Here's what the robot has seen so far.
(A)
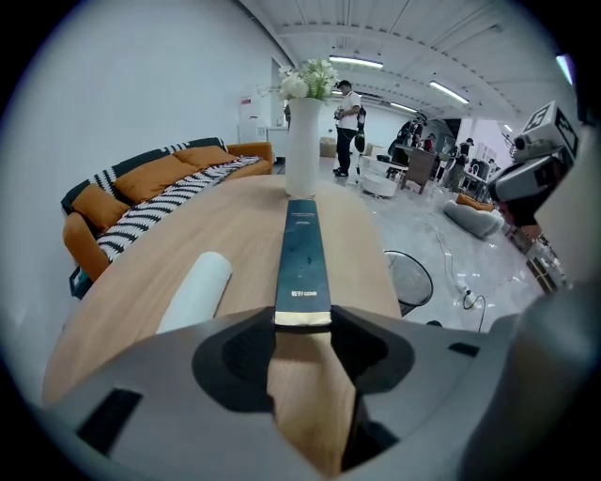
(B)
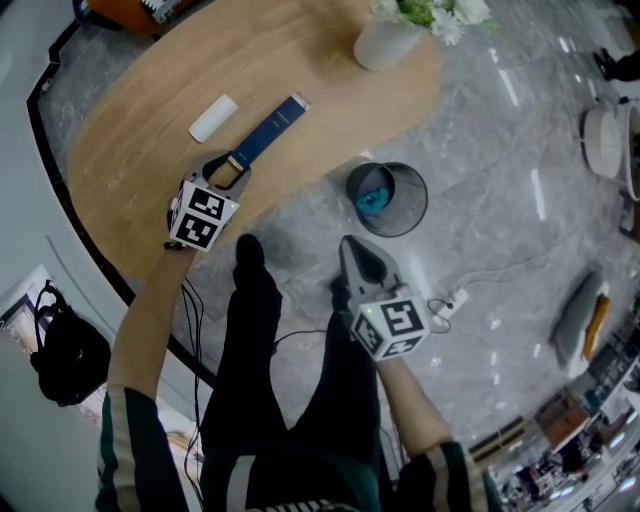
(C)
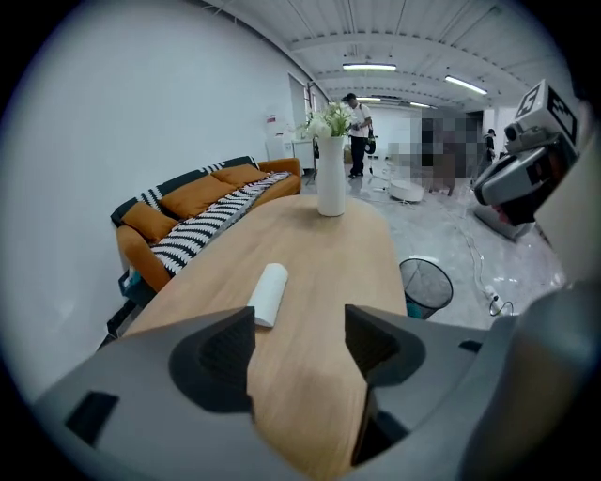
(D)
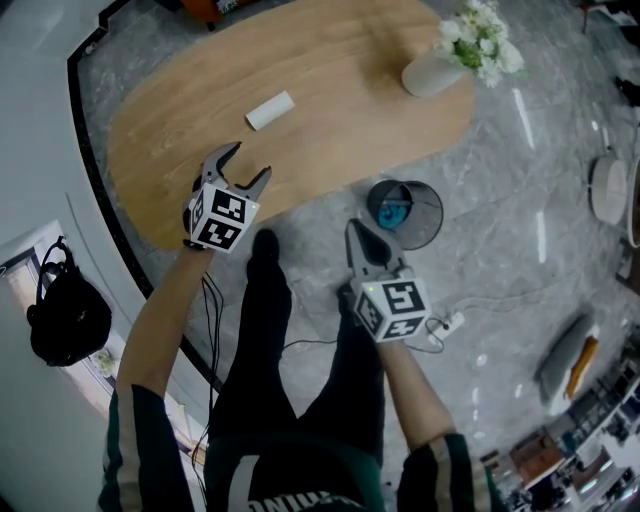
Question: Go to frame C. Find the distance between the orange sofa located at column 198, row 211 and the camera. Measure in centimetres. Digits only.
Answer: 79

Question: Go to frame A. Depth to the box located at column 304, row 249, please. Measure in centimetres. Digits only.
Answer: 12

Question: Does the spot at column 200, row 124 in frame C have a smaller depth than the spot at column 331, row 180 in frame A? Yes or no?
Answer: Yes

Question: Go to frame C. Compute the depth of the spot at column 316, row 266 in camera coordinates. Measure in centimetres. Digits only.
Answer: 29

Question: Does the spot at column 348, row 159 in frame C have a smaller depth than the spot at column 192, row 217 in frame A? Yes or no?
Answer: No

